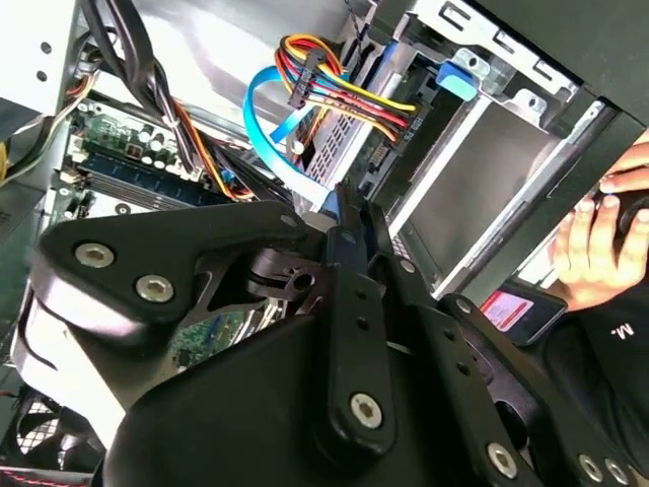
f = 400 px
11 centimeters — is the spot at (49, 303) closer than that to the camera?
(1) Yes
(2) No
1

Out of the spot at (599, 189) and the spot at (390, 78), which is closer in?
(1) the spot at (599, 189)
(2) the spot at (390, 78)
2

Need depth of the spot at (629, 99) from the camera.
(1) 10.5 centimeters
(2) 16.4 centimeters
2

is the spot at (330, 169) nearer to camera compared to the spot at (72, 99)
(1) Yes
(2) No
1

